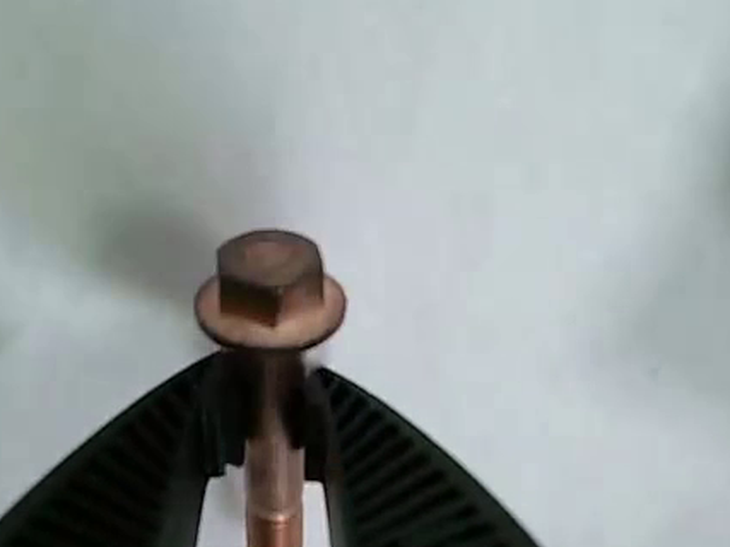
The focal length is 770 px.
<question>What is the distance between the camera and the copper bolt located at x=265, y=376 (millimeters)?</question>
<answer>That's 116 millimeters.</answer>
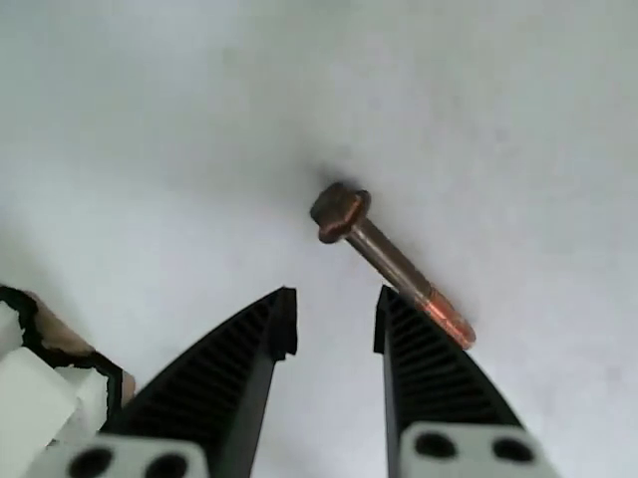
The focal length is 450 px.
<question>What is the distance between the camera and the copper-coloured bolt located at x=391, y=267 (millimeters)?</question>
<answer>That's 146 millimeters.</answer>
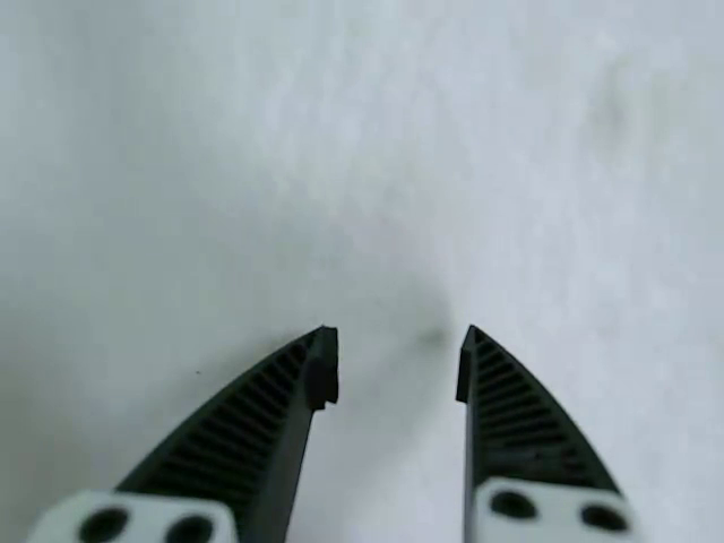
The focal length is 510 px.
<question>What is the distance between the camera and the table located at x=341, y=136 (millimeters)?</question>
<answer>That's 131 millimeters.</answer>
